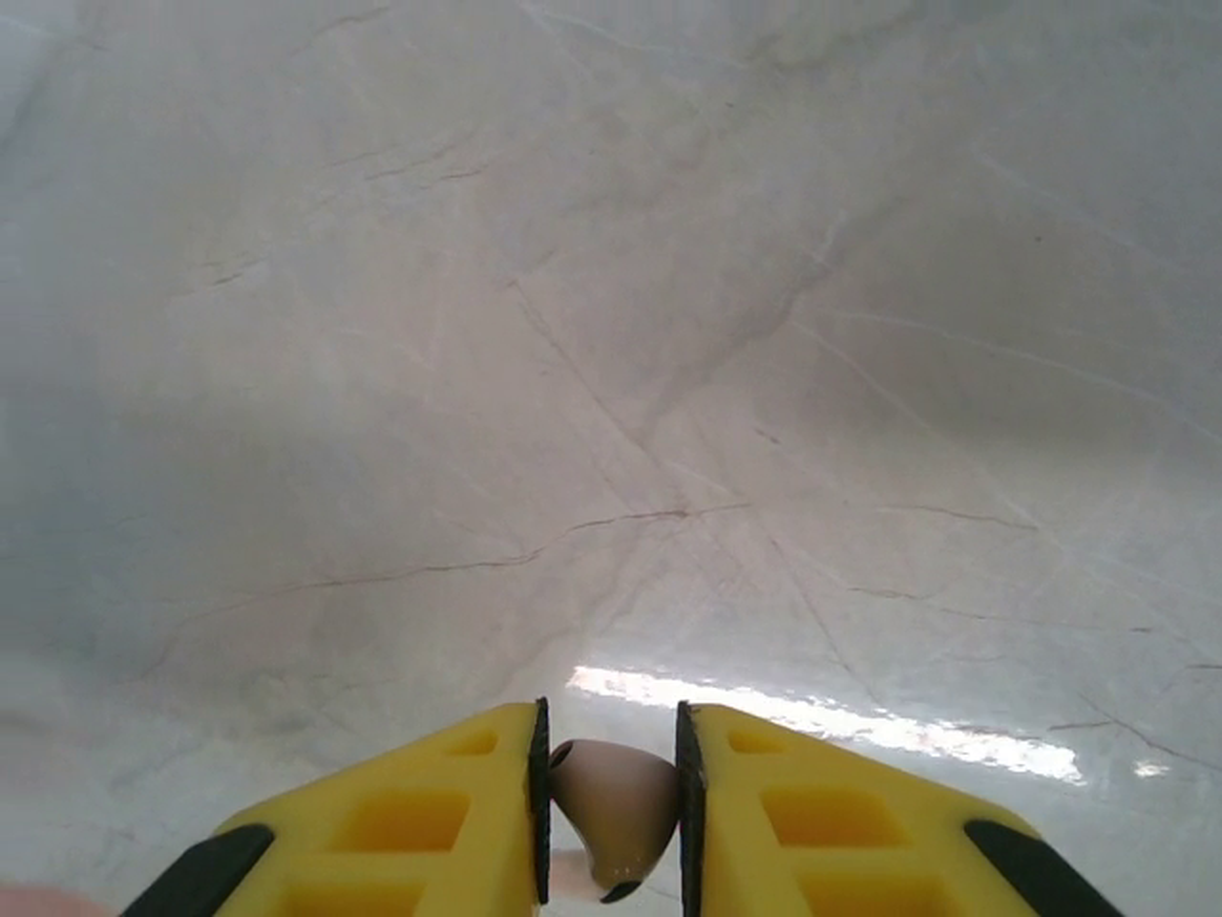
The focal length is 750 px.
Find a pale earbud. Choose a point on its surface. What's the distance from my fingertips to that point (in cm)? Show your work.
Where the fingertips would meet: at (614, 744), depth ≈ 9.3 cm
Pale earbud: at (617, 791), depth ≈ 8.9 cm
Forward = object depth − fingertip depth = 8.9 − 9.3 = -0.4 cm
Right of the fingertips ≈ 0.0 cm
Down from the fingertips ≈ 0.4 cm
Total distance = √(forward² + right² + down²) = √((-0.4)² + 0.0² + 0.4²) = 0.6 cm
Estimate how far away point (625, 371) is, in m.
0.15
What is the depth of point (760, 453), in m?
0.14
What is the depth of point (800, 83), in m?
0.13
